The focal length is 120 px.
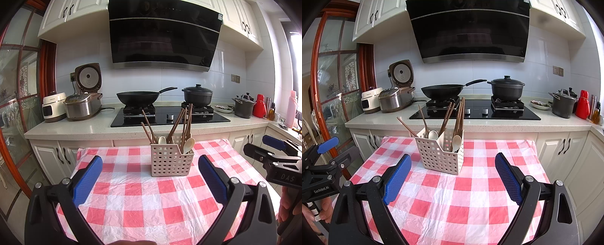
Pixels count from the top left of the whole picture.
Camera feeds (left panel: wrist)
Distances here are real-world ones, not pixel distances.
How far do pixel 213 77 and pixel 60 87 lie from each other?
5.551 feet

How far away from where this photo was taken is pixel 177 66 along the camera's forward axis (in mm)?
937

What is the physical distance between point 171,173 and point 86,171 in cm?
37.1

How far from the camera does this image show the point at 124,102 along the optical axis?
74.9 centimetres

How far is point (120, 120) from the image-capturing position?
697 millimetres

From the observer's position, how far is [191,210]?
25.7 centimetres

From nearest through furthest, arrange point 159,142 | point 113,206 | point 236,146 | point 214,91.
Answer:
1. point 113,206
2. point 159,142
3. point 236,146
4. point 214,91

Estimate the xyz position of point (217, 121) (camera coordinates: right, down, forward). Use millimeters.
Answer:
(443, -16, 681)

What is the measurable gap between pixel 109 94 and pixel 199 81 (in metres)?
0.927

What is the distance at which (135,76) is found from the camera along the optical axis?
3.332ft

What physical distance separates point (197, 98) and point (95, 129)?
27.17 inches

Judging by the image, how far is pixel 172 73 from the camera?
3.406 feet

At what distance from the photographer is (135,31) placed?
66.1 cm

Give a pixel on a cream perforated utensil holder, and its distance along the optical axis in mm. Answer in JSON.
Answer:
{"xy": [171, 162], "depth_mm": 373}

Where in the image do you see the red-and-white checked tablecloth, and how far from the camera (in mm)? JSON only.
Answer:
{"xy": [143, 205], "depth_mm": 285}

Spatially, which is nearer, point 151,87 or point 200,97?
point 200,97

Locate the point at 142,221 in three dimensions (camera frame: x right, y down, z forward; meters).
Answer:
(-0.021, 0.264, 0.231)

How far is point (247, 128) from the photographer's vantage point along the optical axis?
648mm

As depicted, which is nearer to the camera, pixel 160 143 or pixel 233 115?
pixel 160 143
